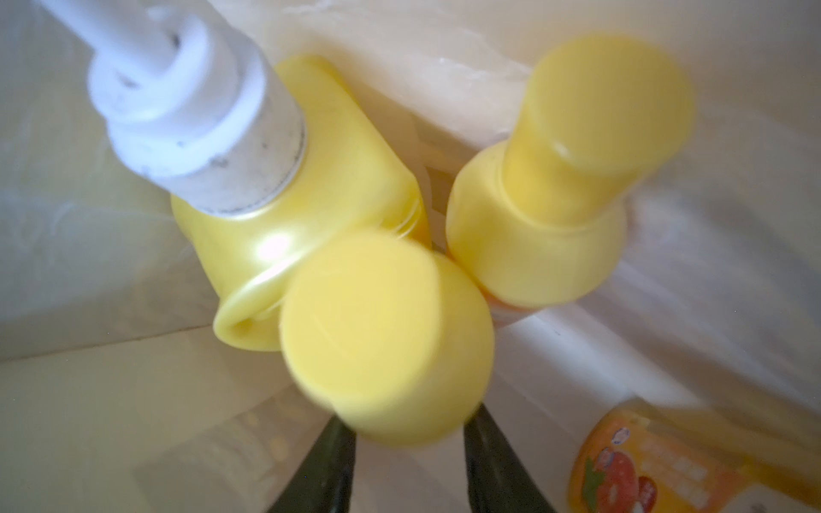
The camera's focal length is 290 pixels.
1. What left-right and up-down translation of the end effector aligns it with the glossy yellow pump bottle located at (352, 187), leaving depth alone?
1.6 cm left, 6.8 cm up
2. Ignoring left-right and up-down, how far ahead of the fingers along the approach axis is the glossy yellow pump bottle located at (352, 187)?
~1.5 cm
